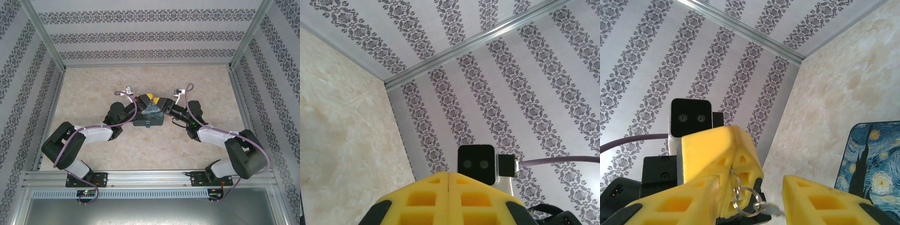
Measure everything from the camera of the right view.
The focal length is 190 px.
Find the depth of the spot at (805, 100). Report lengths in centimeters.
60.2 centimeters

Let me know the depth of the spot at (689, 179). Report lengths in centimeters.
9.9 centimeters

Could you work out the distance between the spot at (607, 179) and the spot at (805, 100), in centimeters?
72.6 centimeters

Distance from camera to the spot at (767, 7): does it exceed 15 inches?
yes

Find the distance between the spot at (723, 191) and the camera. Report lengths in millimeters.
110 millimeters

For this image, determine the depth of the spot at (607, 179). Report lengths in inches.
24.9 inches

